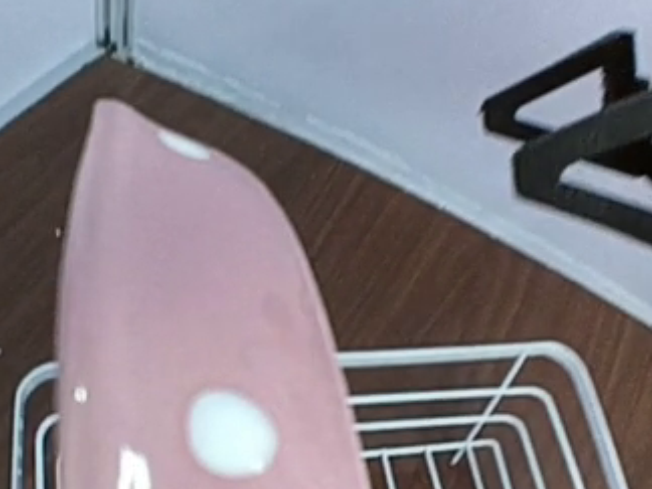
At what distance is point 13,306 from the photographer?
0.45m

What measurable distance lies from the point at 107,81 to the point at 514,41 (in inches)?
14.96

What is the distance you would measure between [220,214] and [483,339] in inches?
18.43

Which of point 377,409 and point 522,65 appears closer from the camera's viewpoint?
point 377,409

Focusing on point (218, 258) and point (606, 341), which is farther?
point (606, 341)

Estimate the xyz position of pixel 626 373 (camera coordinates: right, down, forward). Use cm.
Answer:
(25.4, 10.2, 52.5)

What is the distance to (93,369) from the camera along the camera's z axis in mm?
53

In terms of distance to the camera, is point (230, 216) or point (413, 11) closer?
point (230, 216)

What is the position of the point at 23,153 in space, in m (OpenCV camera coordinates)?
(-0.261, -0.084, 0.549)

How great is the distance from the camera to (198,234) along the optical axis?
2.73 inches

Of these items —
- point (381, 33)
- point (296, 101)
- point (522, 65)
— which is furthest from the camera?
point (296, 101)

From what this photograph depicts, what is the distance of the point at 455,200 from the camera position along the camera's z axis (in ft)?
2.04

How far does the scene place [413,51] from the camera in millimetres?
585

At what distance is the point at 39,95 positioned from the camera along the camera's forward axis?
1.988 ft

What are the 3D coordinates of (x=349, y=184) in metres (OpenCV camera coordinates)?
(0.020, -0.053, 0.599)

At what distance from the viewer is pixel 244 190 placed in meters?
0.08

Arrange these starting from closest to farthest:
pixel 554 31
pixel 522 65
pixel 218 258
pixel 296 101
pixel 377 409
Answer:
pixel 218 258, pixel 377 409, pixel 554 31, pixel 522 65, pixel 296 101

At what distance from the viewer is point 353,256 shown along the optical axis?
0.54 meters

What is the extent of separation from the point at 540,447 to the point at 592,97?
11.21 inches

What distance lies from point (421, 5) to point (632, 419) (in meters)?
0.38

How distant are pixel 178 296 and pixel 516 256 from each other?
55.6 cm

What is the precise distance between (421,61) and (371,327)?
0.25 m

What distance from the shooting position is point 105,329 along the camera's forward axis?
5.6 centimetres
